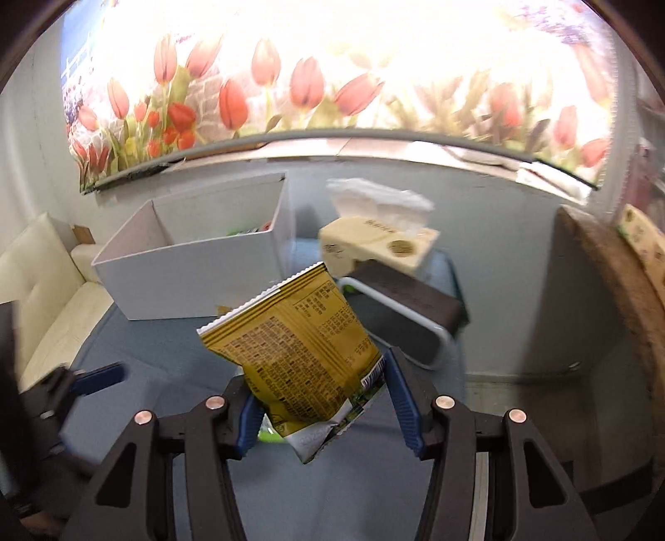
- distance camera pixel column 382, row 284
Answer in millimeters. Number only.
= 253
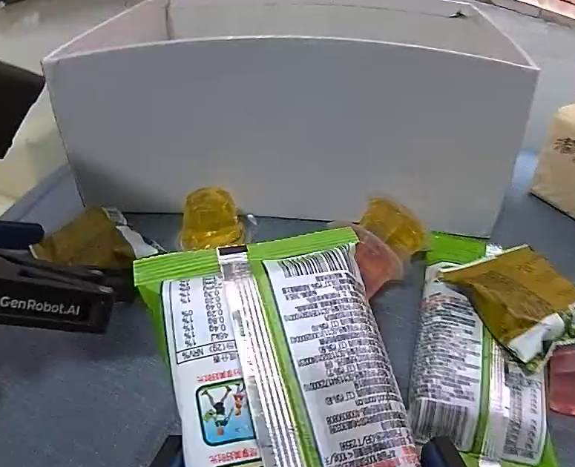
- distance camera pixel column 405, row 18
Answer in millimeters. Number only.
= 373
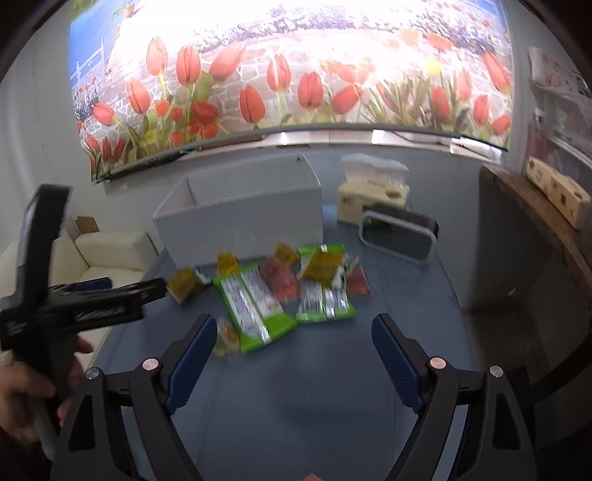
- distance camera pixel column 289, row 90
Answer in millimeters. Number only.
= 422
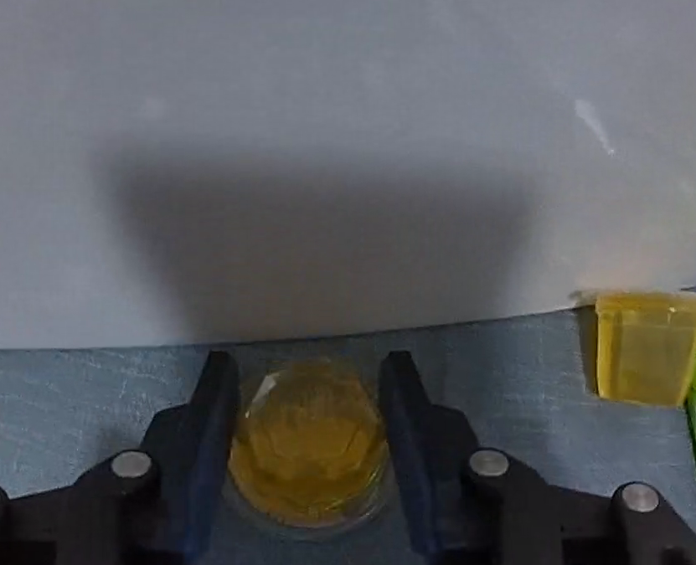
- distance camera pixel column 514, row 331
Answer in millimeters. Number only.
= 150
